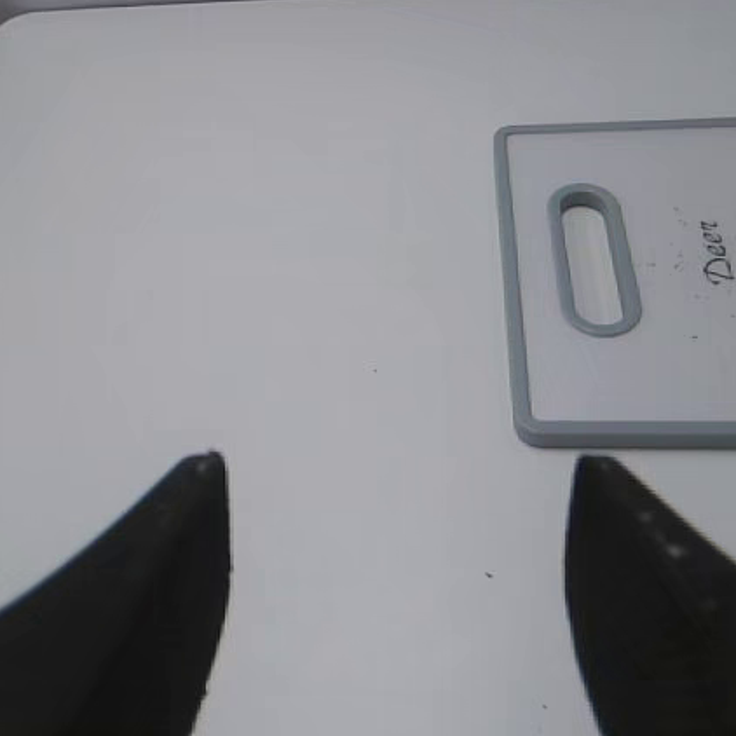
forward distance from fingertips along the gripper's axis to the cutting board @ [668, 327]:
29.3 centimetres
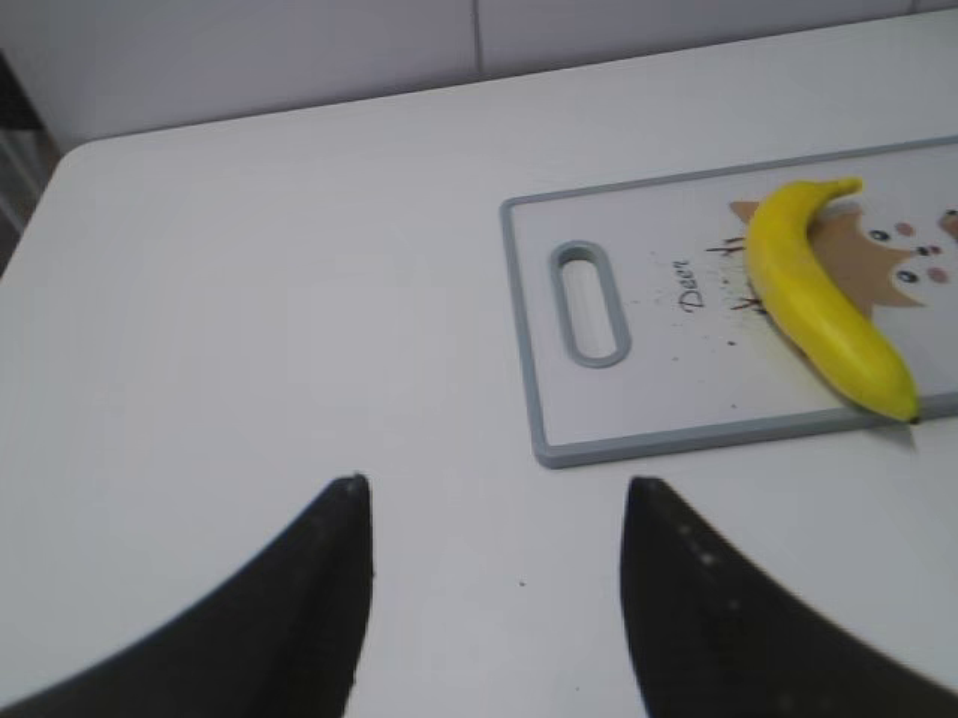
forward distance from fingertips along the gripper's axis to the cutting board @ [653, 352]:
30.4 centimetres
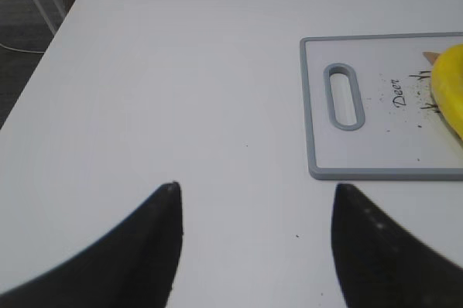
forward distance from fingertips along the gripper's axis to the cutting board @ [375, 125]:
29.5 centimetres
